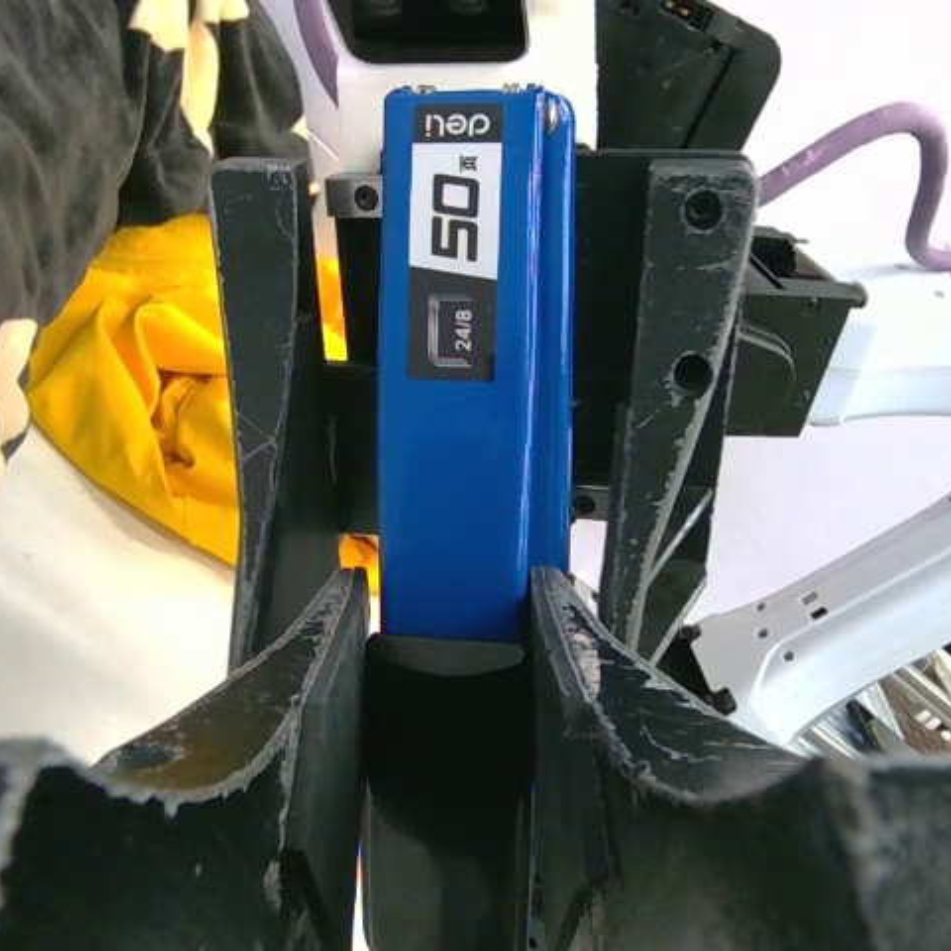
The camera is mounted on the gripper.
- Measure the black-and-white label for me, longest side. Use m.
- 0.040 m
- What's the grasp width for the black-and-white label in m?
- 0.013 m
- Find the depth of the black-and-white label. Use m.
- 0.125 m
